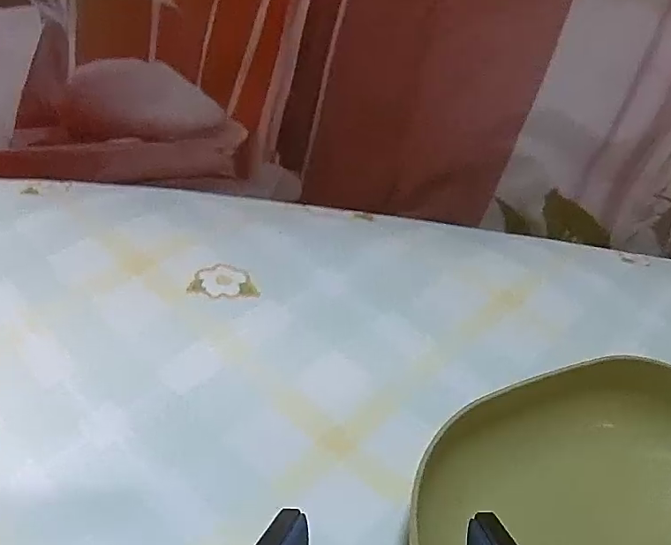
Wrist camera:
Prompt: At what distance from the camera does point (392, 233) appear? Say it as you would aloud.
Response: twenty-eight centimetres

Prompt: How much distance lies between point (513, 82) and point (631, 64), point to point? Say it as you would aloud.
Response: six centimetres

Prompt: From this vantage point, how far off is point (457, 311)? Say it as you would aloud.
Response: twenty-five centimetres

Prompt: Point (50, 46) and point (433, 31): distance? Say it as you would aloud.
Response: eighteen centimetres

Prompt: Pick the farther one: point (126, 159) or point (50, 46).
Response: point (126, 159)

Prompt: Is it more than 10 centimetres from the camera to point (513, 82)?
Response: yes

